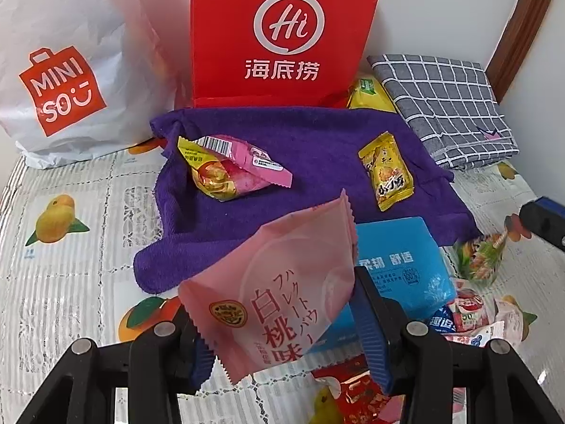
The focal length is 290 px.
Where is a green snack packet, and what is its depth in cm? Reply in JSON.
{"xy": [483, 261], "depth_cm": 26.5}
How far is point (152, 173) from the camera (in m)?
0.31
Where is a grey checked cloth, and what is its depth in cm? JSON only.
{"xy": [442, 107], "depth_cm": 46.0}
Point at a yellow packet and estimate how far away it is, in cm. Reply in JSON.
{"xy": [387, 171], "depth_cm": 32.6}
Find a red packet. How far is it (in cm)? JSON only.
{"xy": [357, 392], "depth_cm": 18.0}
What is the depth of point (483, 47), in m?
0.51
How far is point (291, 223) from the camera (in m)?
0.10
